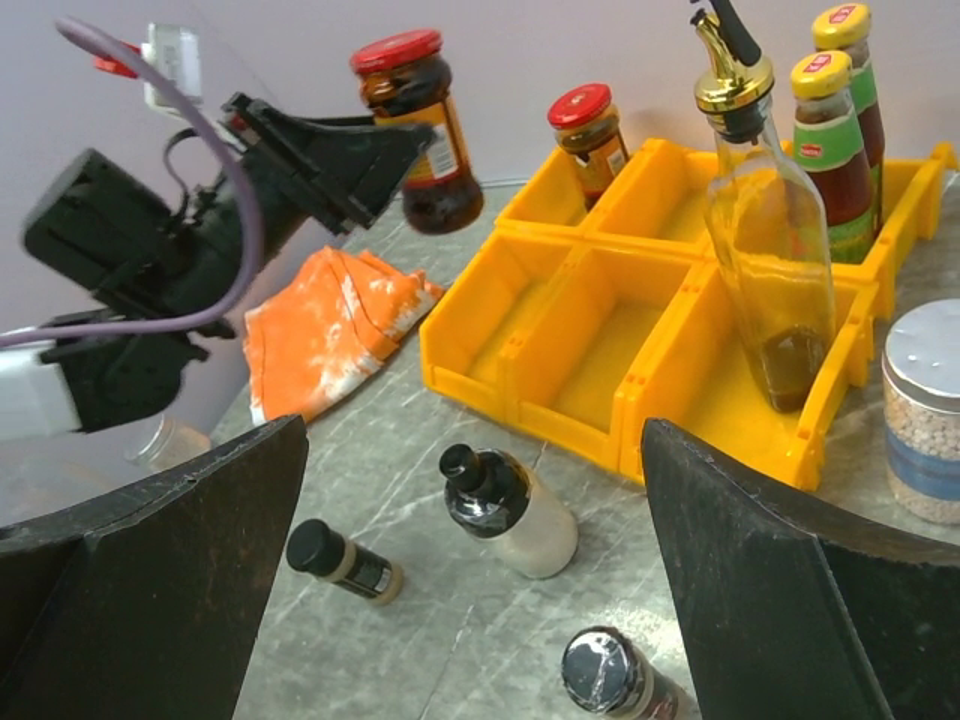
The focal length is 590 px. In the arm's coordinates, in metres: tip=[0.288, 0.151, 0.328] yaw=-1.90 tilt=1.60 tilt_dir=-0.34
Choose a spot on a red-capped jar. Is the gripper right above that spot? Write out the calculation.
Red-capped jar: pixel (405, 74)
Spot straight below the gripper: (736, 692)
Gap right in the picture ≈ -0.068 m
Gap up in the picture ≈ 0.307 m
Picture right, in the arm's axes = (cos(yaw), sin(yaw)) = (cos(-1.90), sin(-1.90)) = (-0.323, -0.946)
Picture up, in the arm's axes = (-sin(yaw), cos(yaw)) = (0.946, -0.323)
Move = gap right × picture right + gap up × picture up = -0.068 × (-0.323, -0.946) + 0.307 × (0.946, -0.323) = (0.312, -0.035) m
Goal = tip + move = (0.288, 0.151) + (0.312, -0.035) = (0.600, 0.116) m
Length of the move = √(0.312² + (-0.035)²) = 0.314 m
Lined up (within 0.02 m)? 0.314 ≥ 0.02, so no
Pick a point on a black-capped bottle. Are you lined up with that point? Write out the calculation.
Black-capped bottle: pixel (498, 498)
Spot straight below the gripper: (736, 692)
Gap right in the picture ≈ -0.104 m
Gap up in the picture ≈ 0.103 m
Picture right, in the arm's axes = (cos(yaw), sin(yaw)) = (cos(-1.90), sin(-1.90)) = (-0.323, -0.946)
Picture up, in the arm's axes = (-sin(yaw), cos(yaw)) = (0.946, -0.323)
Move = gap right × picture right + gap up × picture up = -0.104 × (-0.323, -0.946) + 0.103 × (0.946, -0.323) = (0.131, 0.065) m
Goal = tip + move = (0.288, 0.151) + (0.131, 0.065) = (0.419, 0.216) m
Length of the move = √(0.131² + 0.065²) = 0.146 m
Lined up (within 0.02 m)? 0.146 ≥ 0.02, so no
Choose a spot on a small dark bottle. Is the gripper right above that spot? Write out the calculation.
Small dark bottle: pixel (318, 551)
Spot straight below the gripper: (736, 692)
Gap right in the picture ≈ -0.261 m
Gap up in the picture ≈ 0.098 m
Picture right, in the arm's axes = (cos(yaw), sin(yaw)) = (cos(-1.90), sin(-1.90)) = (-0.323, -0.946)
Picture up, in the arm's axes = (-sin(yaw), cos(yaw)) = (0.946, -0.323)
Move = gap right × picture right + gap up × picture up = -0.261 × (-0.323, -0.946) + 0.098 × (0.946, -0.323) = (0.177, 0.215) m
Goal = tip + move = (0.288, 0.151) + (0.177, 0.215) = (0.465, 0.366) m
Length of the move = √(0.177² + 0.215²) = 0.278 m
Lined up (within 0.02 m)? 0.278 ≥ 0.02, so no
